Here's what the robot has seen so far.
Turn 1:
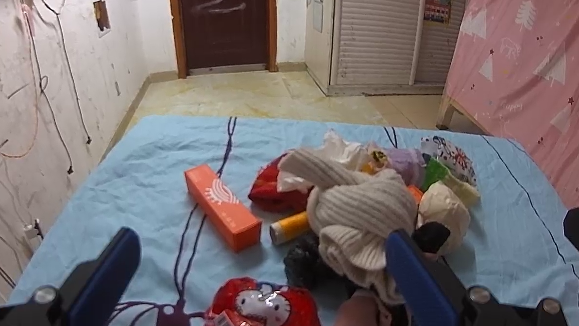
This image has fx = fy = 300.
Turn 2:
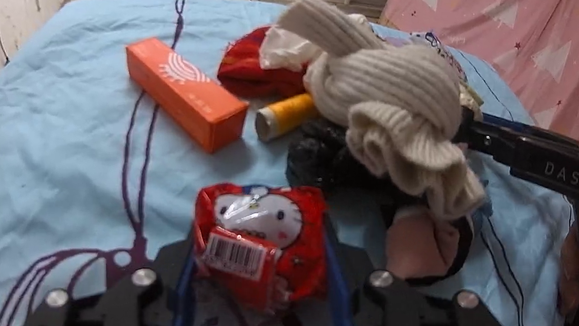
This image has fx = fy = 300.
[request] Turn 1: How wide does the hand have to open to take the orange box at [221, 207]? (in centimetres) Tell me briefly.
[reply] It measures about 2.9 centimetres.
